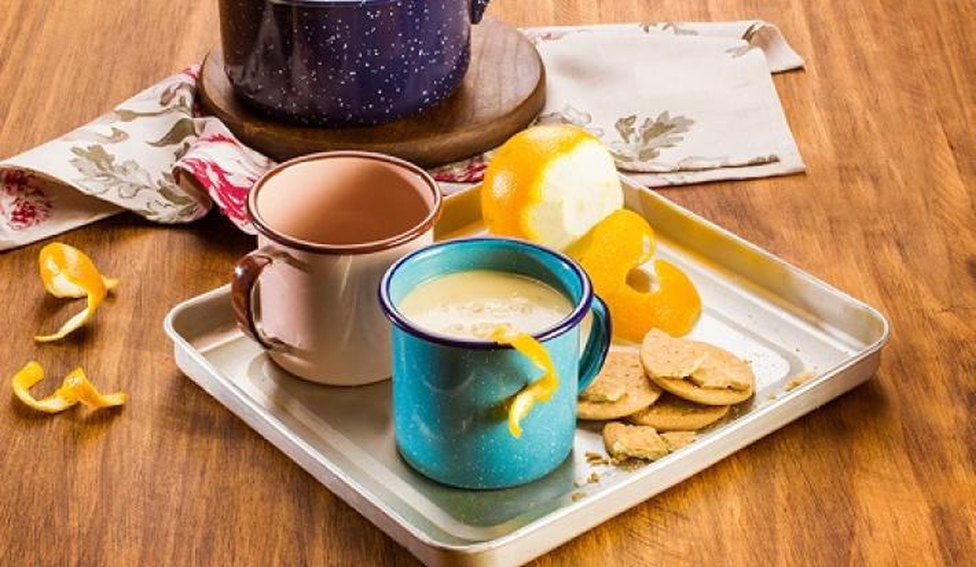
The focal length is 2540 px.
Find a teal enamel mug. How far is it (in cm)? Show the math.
Position in the image: (487, 369)
Endpoints: (468, 488), (514, 240)
Size in pixels = √((514 − 468)² + (488 − 240)²) = 252 px
Actual size ≈ 10.4 cm
Distance from the camera = focal length × actual size / size in pixels = 2540 × 10.4 / 252 = 104.8 cm
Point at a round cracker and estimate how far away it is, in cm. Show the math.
Position in the image: (701, 393)
Endpoints: (650, 378), (748, 398)
Size in pixels = √((748 − 650)² + (398 − 378)²) = 100 px
Actual size ≈ 4.3 cm
Distance from the camera = focal length × actual size / size in pixels = 2540 × 4.3 / 100 = 109.2 cm
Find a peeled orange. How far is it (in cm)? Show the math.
Position in the image: (550, 186)
Endpoints: (481, 205), (616, 169)
Size in pixels = √((616 − 481)² + (205 − 169)²) = 140 px
Actual size ≈ 6.5 cm
Distance from the camera = focal length × actual size / size in pixels = 2540 × 6.5 / 140 = 117.9 cm
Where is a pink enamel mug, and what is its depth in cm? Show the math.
Position in the image: (330, 261)
Endpoints: (292, 371), (366, 154)
Size in pixels = √((366 − 292)² + (371 − 154)²) = 229 px
Actual size ≈ 10.2 cm
Distance from the camera = focal length × actual size / size in pixels = 2540 × 10.2 / 229 = 113.1 cm
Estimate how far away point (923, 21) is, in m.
1.512
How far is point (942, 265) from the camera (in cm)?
124.6
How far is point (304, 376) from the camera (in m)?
1.133
